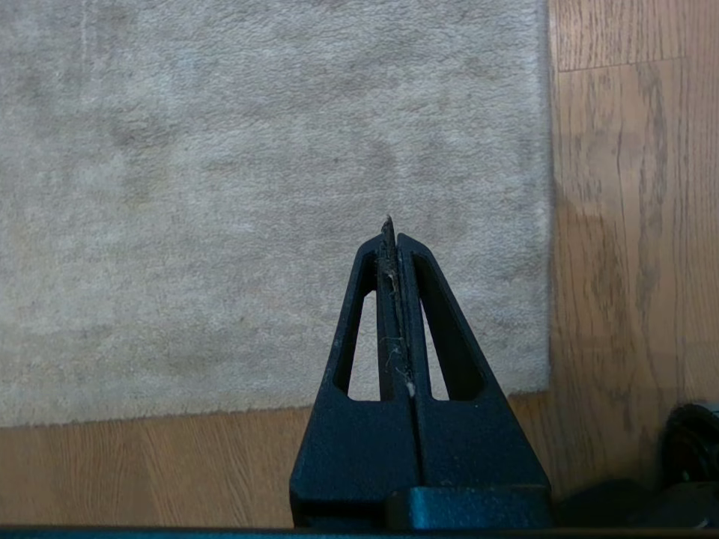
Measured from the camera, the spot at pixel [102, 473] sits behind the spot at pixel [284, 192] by 0.08 m.
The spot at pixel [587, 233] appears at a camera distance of 0.52 m.
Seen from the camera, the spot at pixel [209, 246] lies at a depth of 0.53 m.
